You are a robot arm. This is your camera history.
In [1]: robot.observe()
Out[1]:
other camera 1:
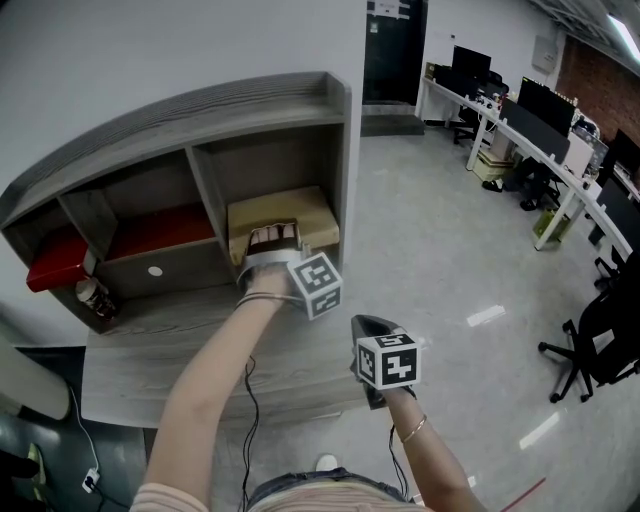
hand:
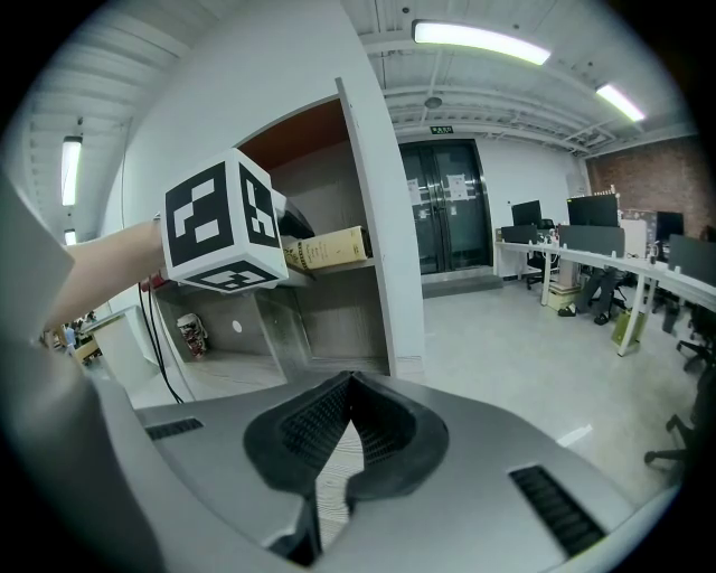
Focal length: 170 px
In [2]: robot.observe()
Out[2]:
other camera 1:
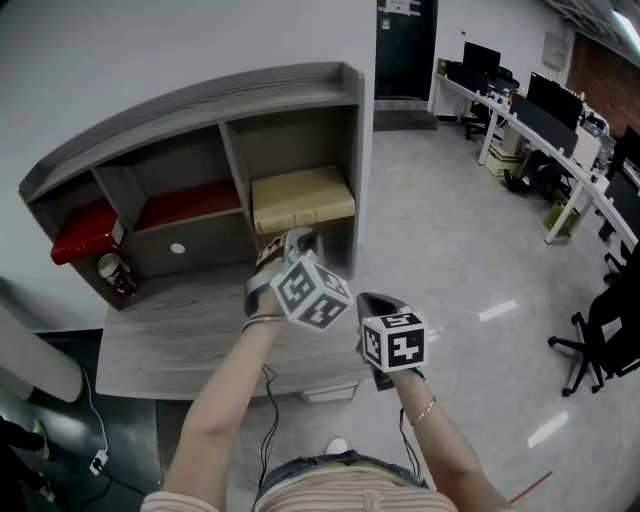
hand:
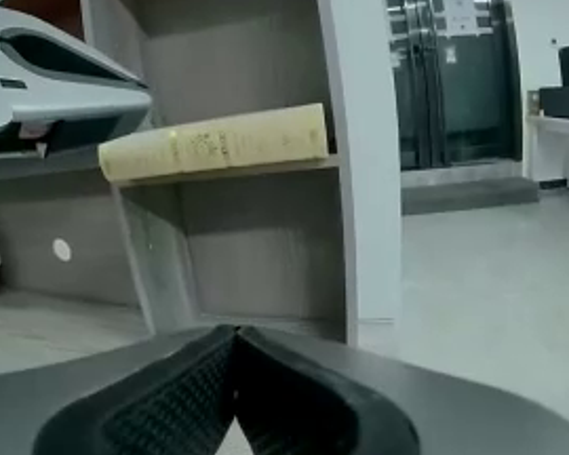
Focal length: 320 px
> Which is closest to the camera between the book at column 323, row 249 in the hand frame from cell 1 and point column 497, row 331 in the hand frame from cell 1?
Out of the book at column 323, row 249 in the hand frame from cell 1 and point column 497, row 331 in the hand frame from cell 1, closest to the camera is the book at column 323, row 249 in the hand frame from cell 1.
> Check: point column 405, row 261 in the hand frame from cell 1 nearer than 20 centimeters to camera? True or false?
False
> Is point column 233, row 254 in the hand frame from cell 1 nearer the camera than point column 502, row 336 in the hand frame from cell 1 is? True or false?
True
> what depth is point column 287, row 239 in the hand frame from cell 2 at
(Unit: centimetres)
Judging by eye, point column 287, row 239 in the hand frame from cell 2 is 46.5 centimeters from the camera.
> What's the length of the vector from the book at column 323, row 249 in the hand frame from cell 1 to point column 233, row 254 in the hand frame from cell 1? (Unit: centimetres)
The vector from the book at column 323, row 249 in the hand frame from cell 1 to point column 233, row 254 in the hand frame from cell 1 has a length of 13.7 centimeters.
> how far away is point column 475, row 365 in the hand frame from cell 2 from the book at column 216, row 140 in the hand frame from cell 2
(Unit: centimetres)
The Euclidean distance from the book at column 216, row 140 in the hand frame from cell 2 to point column 475, row 365 in the hand frame from cell 2 measures 144.2 centimeters.
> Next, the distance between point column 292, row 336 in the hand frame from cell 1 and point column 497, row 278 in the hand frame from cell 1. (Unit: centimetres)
The distance separating point column 292, row 336 in the hand frame from cell 1 and point column 497, row 278 in the hand frame from cell 1 is roughly 324.7 centimeters.
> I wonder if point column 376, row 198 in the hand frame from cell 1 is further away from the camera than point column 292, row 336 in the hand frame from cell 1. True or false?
False
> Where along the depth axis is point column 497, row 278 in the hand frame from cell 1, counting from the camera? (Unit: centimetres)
Looking through the camera, point column 497, row 278 in the hand frame from cell 1 is about 240.9 centimeters away.
